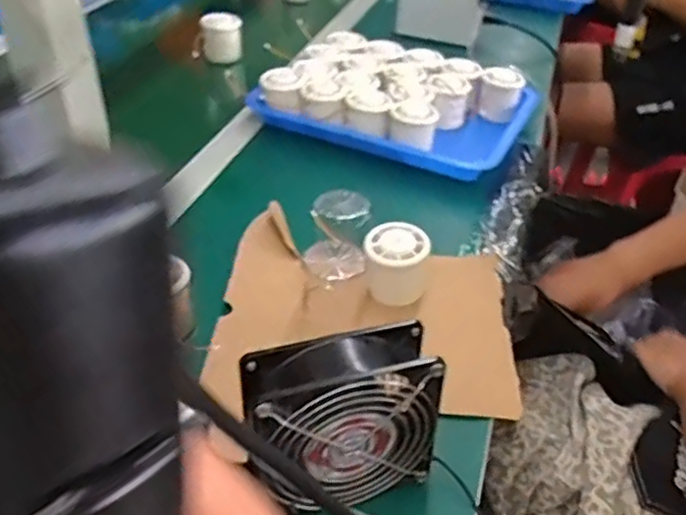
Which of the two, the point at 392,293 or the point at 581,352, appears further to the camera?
the point at 581,352

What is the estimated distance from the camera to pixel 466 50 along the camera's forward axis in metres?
1.14

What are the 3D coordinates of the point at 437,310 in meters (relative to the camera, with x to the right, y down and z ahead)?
(0.087, 0.048, 0.622)

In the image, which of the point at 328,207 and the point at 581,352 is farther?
the point at 581,352

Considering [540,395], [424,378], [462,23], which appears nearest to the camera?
[424,378]

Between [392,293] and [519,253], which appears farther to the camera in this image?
[519,253]

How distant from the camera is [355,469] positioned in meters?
0.43

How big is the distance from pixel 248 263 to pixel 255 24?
1.63 meters

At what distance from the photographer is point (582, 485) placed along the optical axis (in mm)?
642

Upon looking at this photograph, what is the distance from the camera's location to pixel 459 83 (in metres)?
0.88

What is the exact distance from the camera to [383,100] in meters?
0.81

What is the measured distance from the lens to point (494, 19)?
113.7cm

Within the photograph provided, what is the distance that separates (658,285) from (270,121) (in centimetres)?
55.9

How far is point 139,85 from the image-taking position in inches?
59.47

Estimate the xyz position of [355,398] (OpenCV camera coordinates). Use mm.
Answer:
(8, 84, 405)

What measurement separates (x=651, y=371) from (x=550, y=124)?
405mm

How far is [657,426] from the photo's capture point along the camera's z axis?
0.68 m

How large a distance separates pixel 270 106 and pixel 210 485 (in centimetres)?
78.0

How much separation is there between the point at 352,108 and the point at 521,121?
236 millimetres

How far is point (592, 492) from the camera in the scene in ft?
2.09

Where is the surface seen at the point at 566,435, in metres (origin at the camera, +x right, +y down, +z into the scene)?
(0.227, 0.181, 0.678)

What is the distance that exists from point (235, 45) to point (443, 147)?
14.10 inches

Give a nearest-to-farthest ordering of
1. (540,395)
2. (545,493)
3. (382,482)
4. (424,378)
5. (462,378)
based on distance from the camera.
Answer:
(424,378), (382,482), (462,378), (545,493), (540,395)
